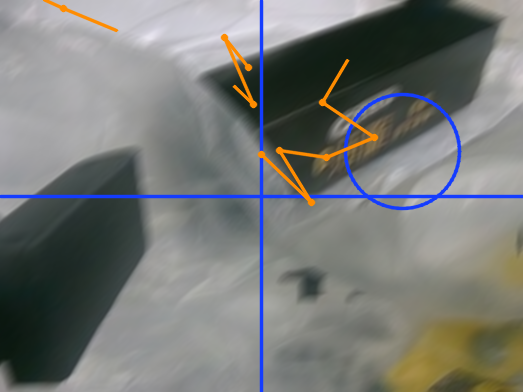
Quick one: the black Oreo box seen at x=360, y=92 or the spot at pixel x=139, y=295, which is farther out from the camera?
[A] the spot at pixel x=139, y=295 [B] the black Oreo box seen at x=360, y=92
[B] the black Oreo box seen at x=360, y=92

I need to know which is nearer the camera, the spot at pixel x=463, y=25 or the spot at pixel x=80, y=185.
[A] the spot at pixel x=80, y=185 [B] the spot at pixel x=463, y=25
[A] the spot at pixel x=80, y=185

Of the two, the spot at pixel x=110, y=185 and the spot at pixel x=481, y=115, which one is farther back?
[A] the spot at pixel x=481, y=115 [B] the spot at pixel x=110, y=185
[A] the spot at pixel x=481, y=115

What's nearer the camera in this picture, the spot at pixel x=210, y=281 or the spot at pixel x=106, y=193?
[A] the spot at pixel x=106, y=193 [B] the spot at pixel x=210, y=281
[A] the spot at pixel x=106, y=193

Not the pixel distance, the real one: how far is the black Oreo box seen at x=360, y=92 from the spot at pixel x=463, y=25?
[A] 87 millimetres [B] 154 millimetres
[A] 87 millimetres

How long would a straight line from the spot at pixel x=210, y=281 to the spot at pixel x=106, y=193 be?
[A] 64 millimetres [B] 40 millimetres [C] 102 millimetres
[A] 64 millimetres

